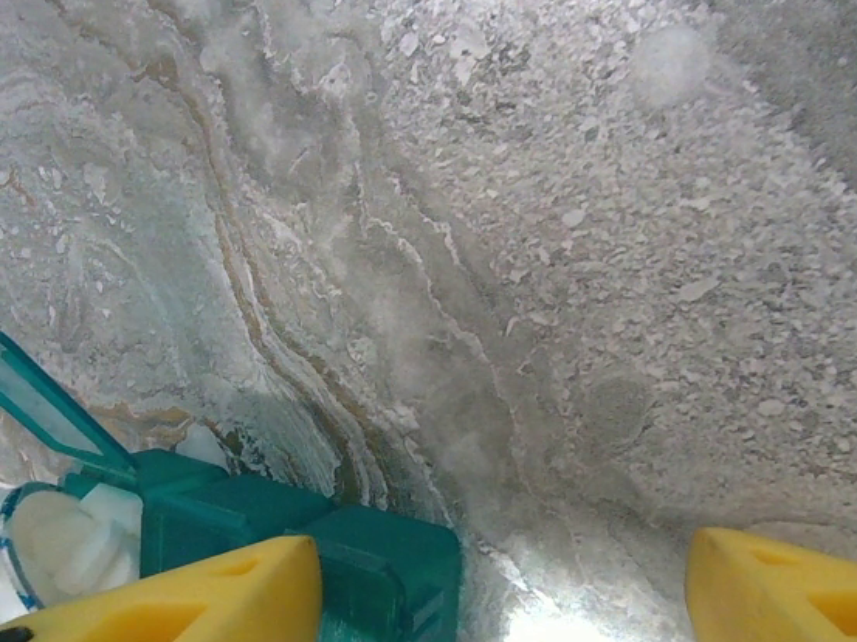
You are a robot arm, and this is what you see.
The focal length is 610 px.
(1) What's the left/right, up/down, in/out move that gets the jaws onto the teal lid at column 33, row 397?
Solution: It's 8.5 centimetres to the left, 1.5 centimetres up and 2.4 centimetres forward.
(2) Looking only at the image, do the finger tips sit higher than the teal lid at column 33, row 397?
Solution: No.
